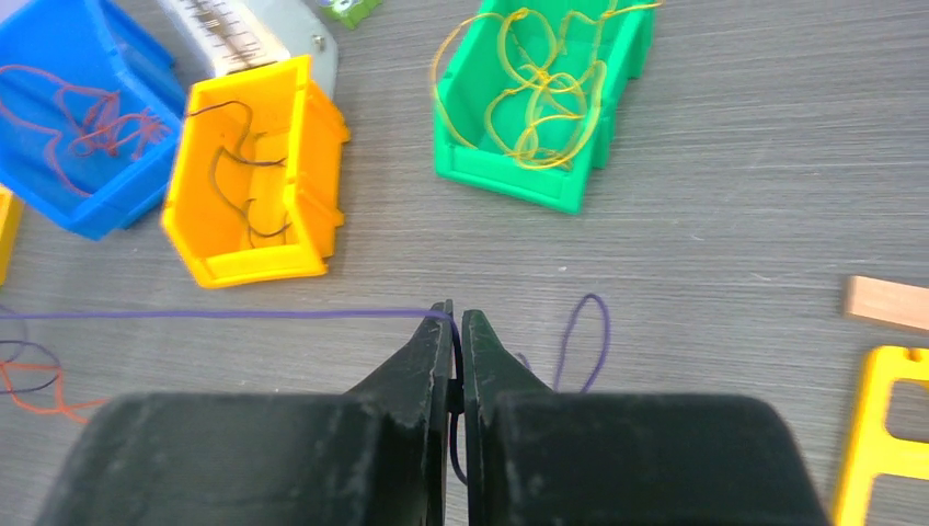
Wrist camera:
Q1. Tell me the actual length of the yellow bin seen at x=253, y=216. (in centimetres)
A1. about 18.7 cm

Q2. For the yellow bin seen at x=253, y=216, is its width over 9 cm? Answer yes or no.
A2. yes

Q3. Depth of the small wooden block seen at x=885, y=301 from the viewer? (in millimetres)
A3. about 282 mm

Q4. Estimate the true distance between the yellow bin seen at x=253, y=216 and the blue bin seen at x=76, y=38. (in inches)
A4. about 12.3 in

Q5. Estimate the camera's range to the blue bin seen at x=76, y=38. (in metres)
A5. about 0.518 m

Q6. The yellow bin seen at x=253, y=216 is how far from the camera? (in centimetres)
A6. about 45.2 cm

